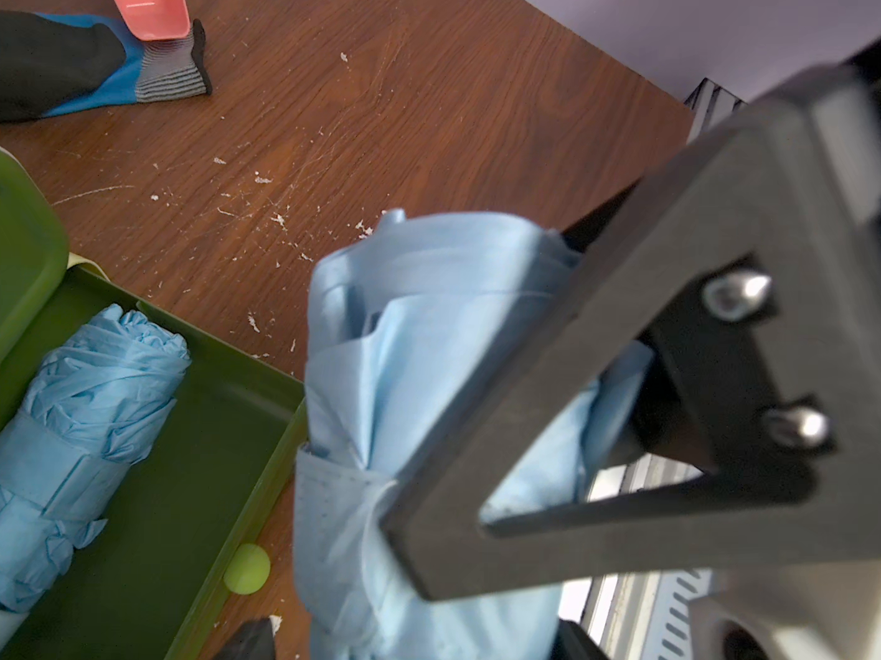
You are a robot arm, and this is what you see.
(1) What depth would a depth sensor at the camera report for the blue umbrella at column 383, row 347? Answer in centimeters. Reply in plain English.
Solution: 7.4 cm.
(2) Where does the blue umbrella at column 383, row 347 sit laterally compared with the fingertips? Answer in centimeters. Reply in plain English.
Solution: About 0.3 cm to the left, I think.
(3) From the wrist camera view, how far is the open drawer at column 189, row 491 from the fingertips? Answer in centimeters. Reply in plain English.
Solution: That's about 20.8 cm.
(4) In the gripper frame, how far must I translate up or down so I'm aligned with the blue umbrella at column 383, row 347? Answer in centimeters. Reply in plain English.
Solution: The blue umbrella at column 383, row 347 is 6.1 cm up.
